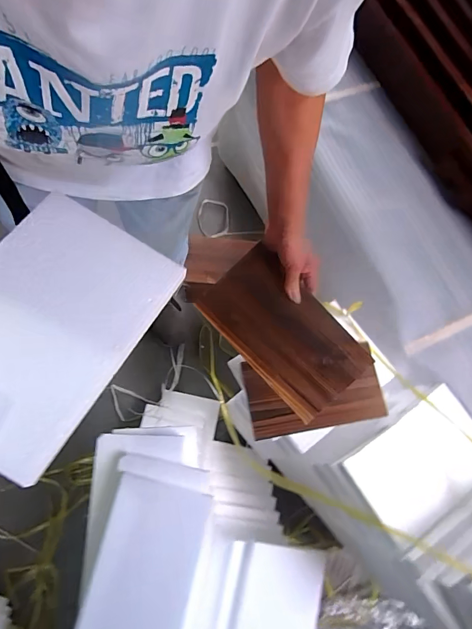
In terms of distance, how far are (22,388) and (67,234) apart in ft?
0.539

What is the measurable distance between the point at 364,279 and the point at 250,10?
893 mm

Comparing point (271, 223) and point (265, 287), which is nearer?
point (271, 223)

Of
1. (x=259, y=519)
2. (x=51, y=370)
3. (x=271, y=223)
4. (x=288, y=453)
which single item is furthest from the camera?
(x=259, y=519)

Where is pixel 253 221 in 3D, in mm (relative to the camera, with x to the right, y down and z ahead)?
(58, -314, 1281)

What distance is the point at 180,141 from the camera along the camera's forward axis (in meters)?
0.286

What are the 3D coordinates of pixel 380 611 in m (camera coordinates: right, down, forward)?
(0.419, 0.870, 1.076)

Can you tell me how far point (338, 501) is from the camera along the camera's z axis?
0.770 meters

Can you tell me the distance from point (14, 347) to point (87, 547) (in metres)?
0.529

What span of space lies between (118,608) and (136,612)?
31 millimetres

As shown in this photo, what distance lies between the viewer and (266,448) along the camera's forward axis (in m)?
0.898

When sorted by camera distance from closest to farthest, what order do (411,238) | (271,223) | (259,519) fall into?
(271,223)
(259,519)
(411,238)

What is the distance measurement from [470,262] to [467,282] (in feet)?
0.219

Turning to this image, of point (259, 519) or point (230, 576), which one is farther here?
point (259, 519)

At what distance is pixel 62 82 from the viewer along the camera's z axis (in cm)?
20.8

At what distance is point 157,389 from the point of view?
1122 mm

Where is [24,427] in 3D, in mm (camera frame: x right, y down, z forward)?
(-190, 103, 328)

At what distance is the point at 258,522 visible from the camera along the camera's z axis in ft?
3.109

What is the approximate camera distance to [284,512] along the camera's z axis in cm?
99.8

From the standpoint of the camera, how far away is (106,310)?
38.3cm

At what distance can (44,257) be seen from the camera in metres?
0.383

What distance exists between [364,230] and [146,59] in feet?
3.177
